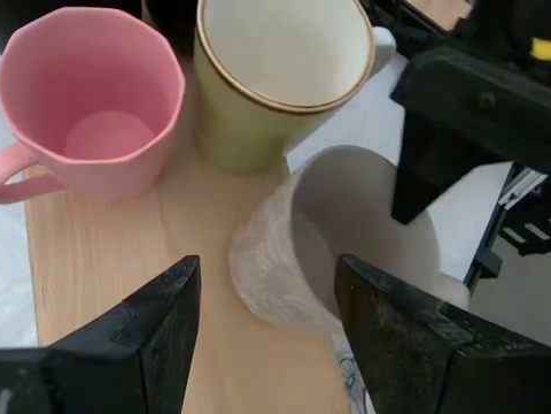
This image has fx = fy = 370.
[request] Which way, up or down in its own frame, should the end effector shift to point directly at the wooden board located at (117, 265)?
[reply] Down.
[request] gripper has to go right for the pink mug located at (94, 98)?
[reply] Nope.
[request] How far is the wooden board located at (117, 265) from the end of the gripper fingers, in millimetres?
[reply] Roughly 174 mm.
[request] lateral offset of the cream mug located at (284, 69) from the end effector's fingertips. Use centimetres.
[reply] 1.4 cm to the right.
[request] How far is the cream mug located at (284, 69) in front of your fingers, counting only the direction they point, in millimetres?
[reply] Roughly 103 mm.
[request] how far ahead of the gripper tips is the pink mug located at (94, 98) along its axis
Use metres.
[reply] Roughly 0.158 m.
